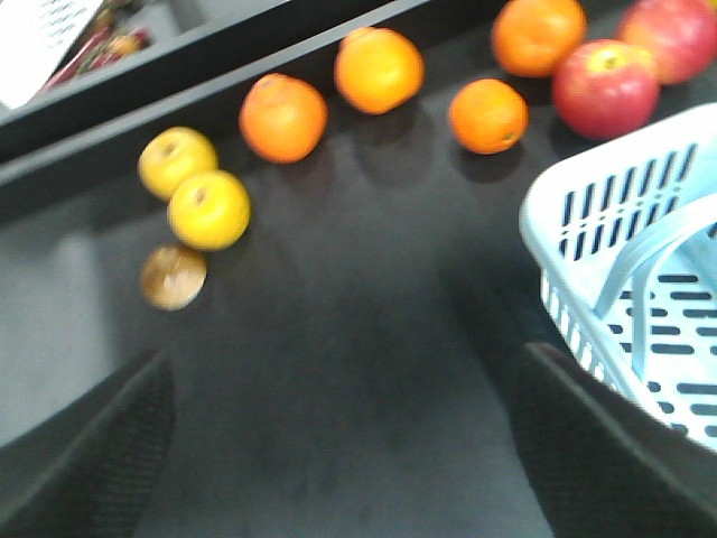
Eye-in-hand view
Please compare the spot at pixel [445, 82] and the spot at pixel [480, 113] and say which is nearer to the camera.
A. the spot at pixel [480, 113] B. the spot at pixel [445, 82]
A
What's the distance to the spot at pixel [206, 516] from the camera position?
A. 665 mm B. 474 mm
B
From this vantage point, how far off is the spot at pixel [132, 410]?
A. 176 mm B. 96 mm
B
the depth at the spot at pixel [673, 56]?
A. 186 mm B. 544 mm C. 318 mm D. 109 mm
B
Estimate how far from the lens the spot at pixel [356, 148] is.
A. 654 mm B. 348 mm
A
